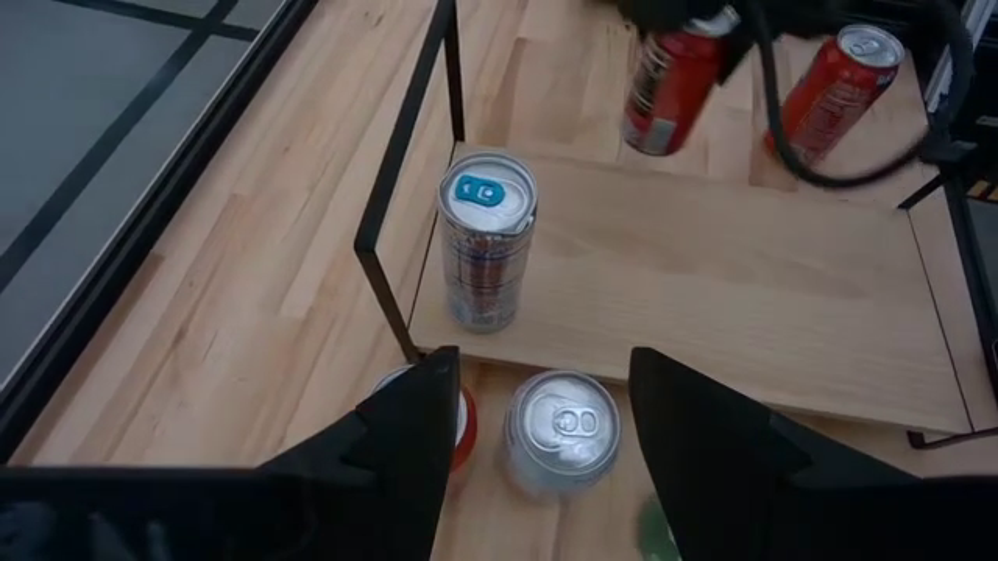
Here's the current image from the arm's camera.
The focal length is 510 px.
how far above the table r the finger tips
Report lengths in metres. I'd estimate 0.281 m.
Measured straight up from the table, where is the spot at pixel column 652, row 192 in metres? It's 0.043 m up.
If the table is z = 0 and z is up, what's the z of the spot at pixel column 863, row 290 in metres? Its height is 0.040 m.
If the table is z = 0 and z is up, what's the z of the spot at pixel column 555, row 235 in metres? It's 0.044 m up.
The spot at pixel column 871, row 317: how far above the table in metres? Its height is 0.040 m.
